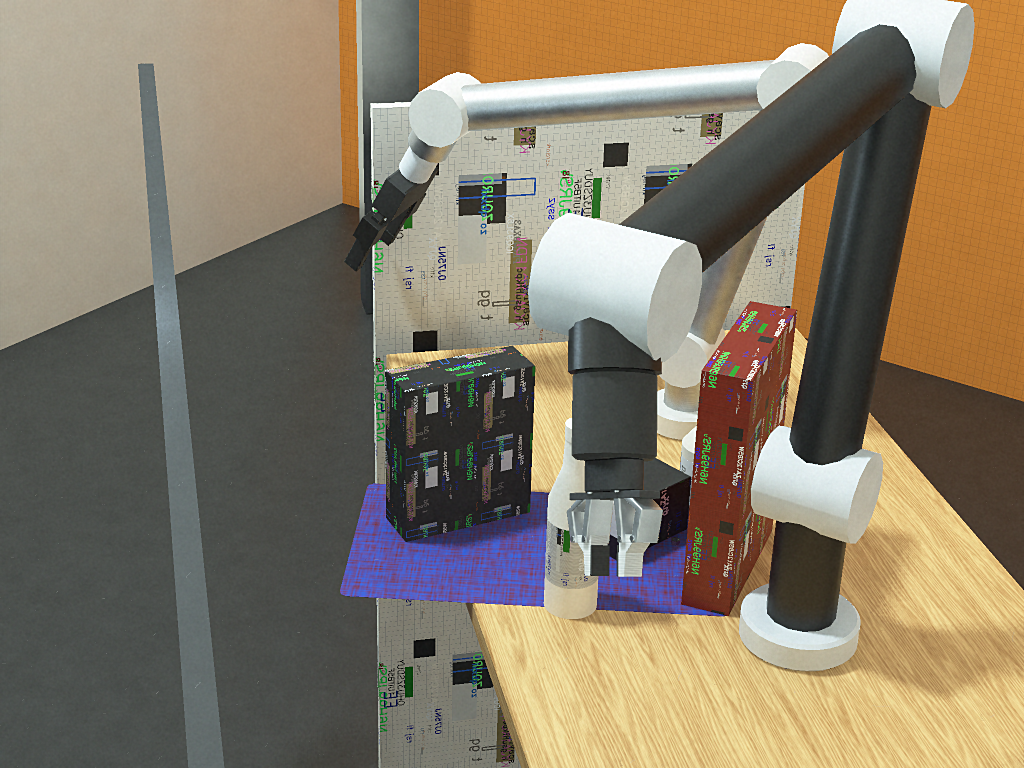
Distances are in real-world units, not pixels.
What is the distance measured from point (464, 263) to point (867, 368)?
0.899 m

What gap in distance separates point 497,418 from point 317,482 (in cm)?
187.1

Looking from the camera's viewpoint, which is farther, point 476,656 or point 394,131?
point 476,656

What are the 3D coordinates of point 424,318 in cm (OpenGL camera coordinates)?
(-13.0, 9.7, -247.2)

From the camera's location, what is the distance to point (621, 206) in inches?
96.83

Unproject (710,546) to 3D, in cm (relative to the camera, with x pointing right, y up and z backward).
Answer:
(21.9, -17.9, -183.3)

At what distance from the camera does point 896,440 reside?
13.220 ft

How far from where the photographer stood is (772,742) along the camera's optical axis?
1.669 metres

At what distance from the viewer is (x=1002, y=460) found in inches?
155.70

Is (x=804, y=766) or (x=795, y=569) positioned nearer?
(x=804, y=766)

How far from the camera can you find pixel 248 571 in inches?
135.74

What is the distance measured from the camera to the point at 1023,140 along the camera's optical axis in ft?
13.080

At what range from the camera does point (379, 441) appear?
2550 mm

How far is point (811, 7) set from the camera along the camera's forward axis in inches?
164.48

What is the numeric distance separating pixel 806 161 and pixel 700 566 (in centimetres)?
56.5

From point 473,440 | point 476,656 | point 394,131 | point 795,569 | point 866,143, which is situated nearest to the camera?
point 866,143

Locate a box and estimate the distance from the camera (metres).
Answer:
(458, 441), 1.954 metres

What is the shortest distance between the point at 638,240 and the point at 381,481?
1340 millimetres
